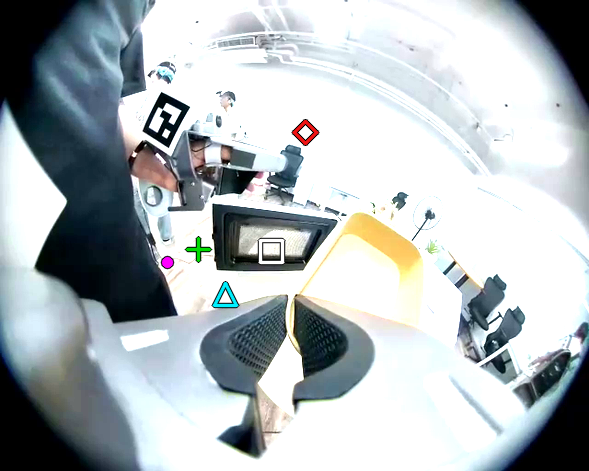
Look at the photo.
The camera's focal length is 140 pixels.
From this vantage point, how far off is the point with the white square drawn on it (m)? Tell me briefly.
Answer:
Approximately 0.457 m.
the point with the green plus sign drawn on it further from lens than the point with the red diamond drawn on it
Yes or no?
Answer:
No.
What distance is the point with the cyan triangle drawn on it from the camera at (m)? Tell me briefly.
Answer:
The point with the cyan triangle drawn on it sits about 1.138 m away.
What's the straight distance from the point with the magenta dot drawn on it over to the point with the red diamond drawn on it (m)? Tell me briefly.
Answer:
They're about 3.375 m apart.
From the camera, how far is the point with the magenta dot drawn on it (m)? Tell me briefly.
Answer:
1.130 m.
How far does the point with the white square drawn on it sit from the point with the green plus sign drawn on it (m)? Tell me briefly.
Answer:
It's about 1.425 m.
